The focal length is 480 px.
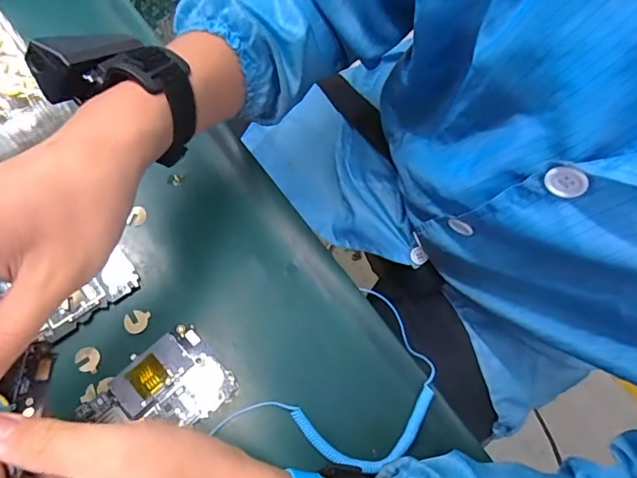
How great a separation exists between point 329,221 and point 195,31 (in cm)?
34.3

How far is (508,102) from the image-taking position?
27.9 cm

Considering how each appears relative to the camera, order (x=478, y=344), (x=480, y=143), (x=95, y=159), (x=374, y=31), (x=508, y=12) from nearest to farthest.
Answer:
(x=95, y=159) < (x=508, y=12) < (x=480, y=143) < (x=374, y=31) < (x=478, y=344)

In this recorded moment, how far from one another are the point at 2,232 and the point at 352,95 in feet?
1.52

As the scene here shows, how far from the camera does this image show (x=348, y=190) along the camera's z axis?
57.0cm

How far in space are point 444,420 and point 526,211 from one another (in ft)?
0.59

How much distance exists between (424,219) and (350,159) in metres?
0.18

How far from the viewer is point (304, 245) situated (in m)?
0.40

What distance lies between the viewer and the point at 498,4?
0.842 feet

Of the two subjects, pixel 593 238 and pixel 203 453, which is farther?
pixel 593 238

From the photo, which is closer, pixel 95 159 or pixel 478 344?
pixel 95 159

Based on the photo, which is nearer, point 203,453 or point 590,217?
point 203,453

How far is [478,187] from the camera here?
0.32 meters

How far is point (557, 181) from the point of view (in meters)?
0.26

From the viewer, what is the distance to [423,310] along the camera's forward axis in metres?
0.56

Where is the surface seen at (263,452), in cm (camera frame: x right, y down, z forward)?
(-4.1, 15.5, 34.6)

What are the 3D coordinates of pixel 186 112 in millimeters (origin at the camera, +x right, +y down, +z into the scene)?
(-78, -74, 276)

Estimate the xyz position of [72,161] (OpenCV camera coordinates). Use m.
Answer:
(-0.115, -0.036, 0.216)

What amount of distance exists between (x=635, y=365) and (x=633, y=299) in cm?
5.1

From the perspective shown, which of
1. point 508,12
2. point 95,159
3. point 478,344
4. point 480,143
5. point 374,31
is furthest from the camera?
point 478,344

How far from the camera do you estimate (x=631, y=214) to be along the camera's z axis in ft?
0.80

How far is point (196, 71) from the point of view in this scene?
0.28m

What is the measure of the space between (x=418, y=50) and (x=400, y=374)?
0.24m
